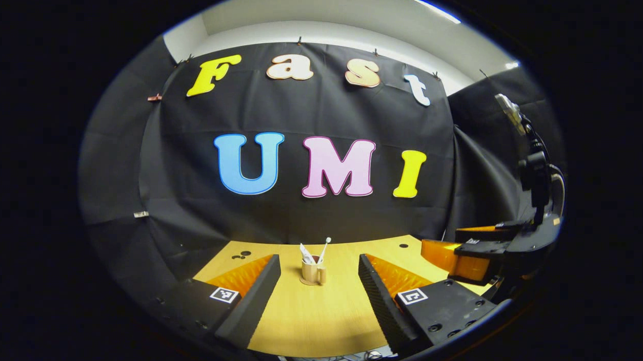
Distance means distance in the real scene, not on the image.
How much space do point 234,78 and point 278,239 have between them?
103.5 cm

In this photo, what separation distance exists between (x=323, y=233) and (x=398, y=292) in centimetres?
78.9

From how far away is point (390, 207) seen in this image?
850 mm

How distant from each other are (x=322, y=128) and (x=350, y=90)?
30.7 centimetres

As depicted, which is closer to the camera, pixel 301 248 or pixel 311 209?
pixel 301 248

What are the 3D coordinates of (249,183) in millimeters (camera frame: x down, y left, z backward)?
(12, 324, -696)

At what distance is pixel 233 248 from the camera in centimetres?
69.3

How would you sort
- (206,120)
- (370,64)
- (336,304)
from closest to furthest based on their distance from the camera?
(336,304)
(206,120)
(370,64)

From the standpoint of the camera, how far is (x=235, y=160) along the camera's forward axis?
0.663 m

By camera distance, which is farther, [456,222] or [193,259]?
[456,222]

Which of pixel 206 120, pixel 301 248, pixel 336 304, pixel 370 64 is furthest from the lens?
pixel 370 64

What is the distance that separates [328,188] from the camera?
784 millimetres

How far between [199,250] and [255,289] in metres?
0.865

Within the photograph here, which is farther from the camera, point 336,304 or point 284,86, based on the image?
point 284,86

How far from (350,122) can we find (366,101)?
0.588 ft

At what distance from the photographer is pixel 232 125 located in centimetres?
64.9

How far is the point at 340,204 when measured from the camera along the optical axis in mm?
809

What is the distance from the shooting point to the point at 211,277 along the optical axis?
1.351ft

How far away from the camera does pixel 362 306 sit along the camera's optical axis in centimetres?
34.4

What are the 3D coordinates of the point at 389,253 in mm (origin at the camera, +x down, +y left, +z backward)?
(424, -352, -720)

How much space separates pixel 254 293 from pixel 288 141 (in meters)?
0.707

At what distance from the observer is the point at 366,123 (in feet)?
2.540

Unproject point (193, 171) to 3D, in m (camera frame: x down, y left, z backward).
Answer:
(-0.057, 0.621, -0.622)
